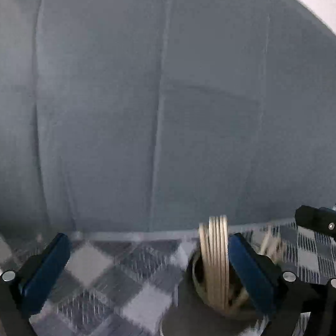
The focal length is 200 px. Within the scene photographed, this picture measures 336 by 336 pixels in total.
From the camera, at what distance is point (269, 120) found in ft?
1.216

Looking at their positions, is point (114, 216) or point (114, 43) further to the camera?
point (114, 216)

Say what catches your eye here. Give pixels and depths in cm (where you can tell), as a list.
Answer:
- dark cup (199, 329)
- chopsticks (217, 259): 19.9 cm
- checkered cloth (98, 278): 29.2 cm

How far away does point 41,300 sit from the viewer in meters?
0.058

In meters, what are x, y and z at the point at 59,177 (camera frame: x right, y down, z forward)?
(-0.198, 0.015, 0.322)

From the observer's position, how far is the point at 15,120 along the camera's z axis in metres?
0.260

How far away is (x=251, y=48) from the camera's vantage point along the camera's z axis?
11.92 inches

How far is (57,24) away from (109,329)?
1.585 feet

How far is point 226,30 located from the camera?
0.921ft

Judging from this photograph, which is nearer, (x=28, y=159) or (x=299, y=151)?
(x=28, y=159)

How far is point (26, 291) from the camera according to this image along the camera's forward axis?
5.1 cm

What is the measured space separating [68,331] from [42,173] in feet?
0.916

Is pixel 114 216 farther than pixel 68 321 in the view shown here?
Yes

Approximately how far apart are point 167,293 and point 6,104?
1.437ft

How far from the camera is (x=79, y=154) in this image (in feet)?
1.032

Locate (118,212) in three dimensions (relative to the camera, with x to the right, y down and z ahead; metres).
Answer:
(-0.101, 0.090, 0.382)

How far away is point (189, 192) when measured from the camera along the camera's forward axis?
0.398m

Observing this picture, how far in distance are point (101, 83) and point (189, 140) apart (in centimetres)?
17.8
